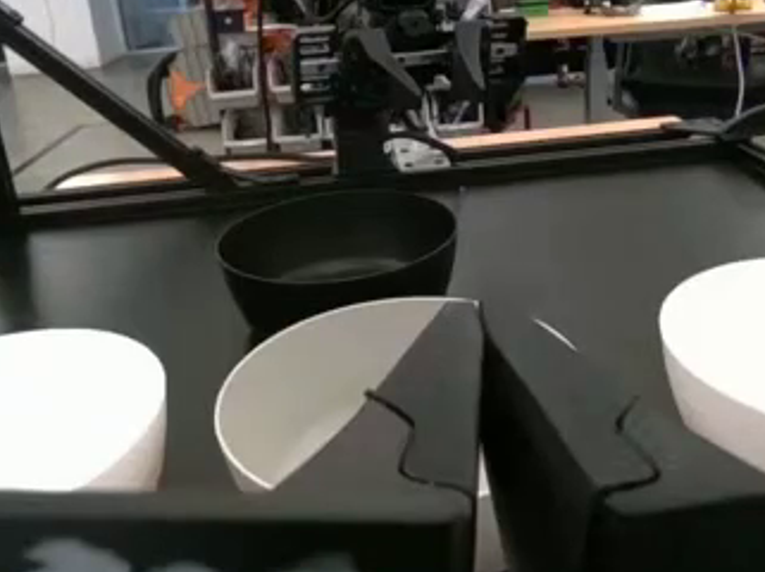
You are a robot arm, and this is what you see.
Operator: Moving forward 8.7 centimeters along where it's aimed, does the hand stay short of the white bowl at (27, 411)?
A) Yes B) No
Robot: A)
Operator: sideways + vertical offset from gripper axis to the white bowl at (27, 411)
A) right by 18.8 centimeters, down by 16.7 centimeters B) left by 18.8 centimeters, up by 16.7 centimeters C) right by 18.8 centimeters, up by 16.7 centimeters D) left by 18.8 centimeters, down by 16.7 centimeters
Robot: D)
